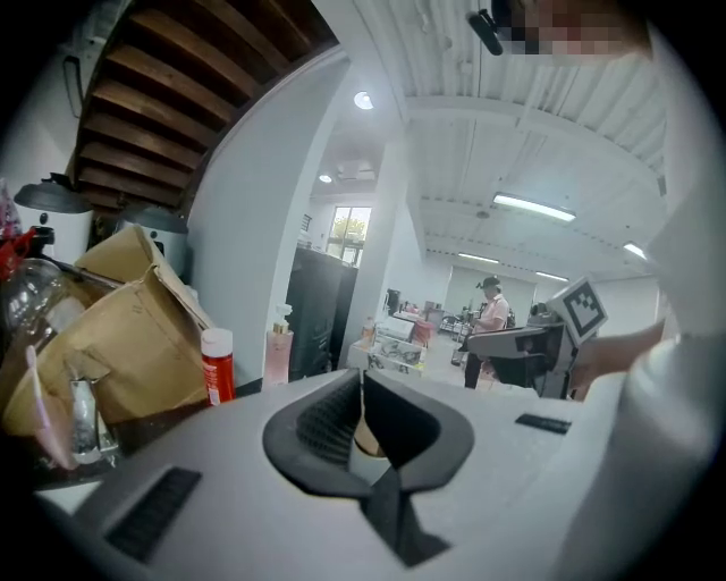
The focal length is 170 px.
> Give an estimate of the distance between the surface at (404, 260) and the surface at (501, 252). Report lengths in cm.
It's about 281.4 centimeters.
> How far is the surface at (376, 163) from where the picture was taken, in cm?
It's roughly 312.1 centimeters from the lens.
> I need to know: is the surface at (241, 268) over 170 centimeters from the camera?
No
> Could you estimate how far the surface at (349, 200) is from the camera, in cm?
Approximately 516.4 centimeters.
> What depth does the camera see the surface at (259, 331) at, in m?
Close to 0.715 meters.
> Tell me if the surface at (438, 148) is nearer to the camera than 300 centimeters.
Yes
